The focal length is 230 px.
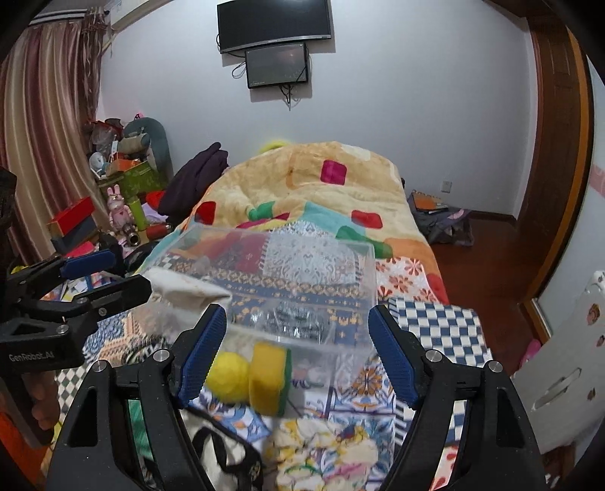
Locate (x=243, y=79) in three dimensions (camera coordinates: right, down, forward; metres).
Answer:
(-0.355, -1.164, 1.242)

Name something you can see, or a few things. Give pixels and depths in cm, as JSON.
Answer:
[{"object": "cream cloth", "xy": [185, 289], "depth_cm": 22.6}, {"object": "black strap", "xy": [220, 445], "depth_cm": 12.3}, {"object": "yellow-green sponge", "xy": [270, 379], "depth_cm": 14.5}, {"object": "yellow ball", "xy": [228, 375], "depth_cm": 16.7}]

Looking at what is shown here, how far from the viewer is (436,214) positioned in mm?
1243

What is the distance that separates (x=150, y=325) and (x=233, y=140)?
63.19 inches

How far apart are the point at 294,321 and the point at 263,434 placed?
0.12 metres

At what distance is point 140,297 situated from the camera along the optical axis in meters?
0.12

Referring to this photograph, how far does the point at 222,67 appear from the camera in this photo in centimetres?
119.0

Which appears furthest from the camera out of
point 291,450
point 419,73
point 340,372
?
point 419,73

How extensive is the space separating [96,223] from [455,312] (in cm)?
151.1

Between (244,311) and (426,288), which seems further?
(426,288)

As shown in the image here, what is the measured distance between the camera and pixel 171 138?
60.39 inches

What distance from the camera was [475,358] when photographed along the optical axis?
19.8 cm

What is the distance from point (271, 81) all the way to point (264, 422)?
62.65 inches

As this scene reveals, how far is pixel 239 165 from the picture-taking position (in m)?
0.88

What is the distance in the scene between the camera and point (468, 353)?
0.20 metres

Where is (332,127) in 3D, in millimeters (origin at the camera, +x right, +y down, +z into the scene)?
(242, -827, 1395)

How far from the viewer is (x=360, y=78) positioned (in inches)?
45.56

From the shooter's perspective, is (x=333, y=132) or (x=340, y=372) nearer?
(x=340, y=372)
